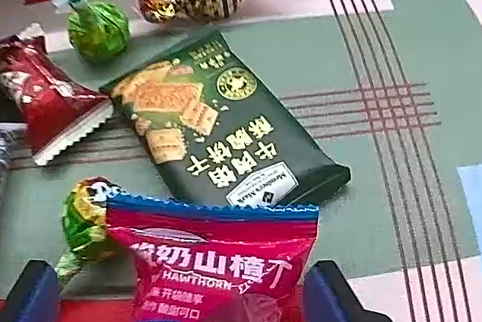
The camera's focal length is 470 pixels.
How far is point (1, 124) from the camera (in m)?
0.17
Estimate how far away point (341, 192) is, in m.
0.15
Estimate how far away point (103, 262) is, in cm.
14.8
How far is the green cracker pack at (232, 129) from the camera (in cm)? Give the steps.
True span ≈ 4.8 cm
Edges: (169, 190), (271, 93)
Span in the image = √((271 - 169)² + (190 - 93)²) = 141 px
Depth = focal length · true span / span in the image = 470 · 4.8 / 141 = 16.0 cm
